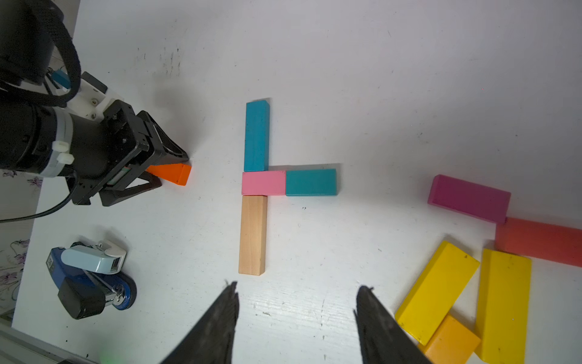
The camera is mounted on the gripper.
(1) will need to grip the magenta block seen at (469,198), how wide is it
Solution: 2.9 cm
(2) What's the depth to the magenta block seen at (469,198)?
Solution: 19.6 cm
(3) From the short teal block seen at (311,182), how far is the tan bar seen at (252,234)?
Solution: 9.3 cm
